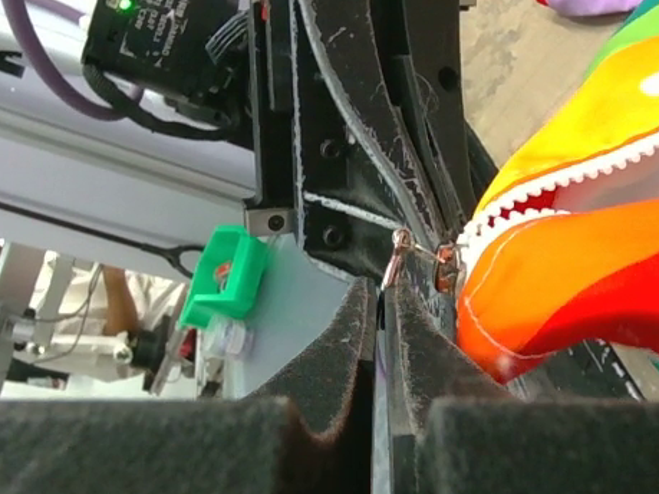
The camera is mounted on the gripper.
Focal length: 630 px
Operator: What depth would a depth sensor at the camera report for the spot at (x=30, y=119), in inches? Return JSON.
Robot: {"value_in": 31.1}
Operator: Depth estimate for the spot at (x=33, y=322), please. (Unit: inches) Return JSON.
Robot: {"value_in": 51.1}
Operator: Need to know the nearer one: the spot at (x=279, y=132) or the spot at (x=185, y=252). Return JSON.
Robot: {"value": "spot at (x=279, y=132)"}
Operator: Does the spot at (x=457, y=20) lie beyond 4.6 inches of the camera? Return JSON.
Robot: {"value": true}
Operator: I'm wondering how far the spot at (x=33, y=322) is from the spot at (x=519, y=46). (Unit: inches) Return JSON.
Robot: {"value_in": 45.0}
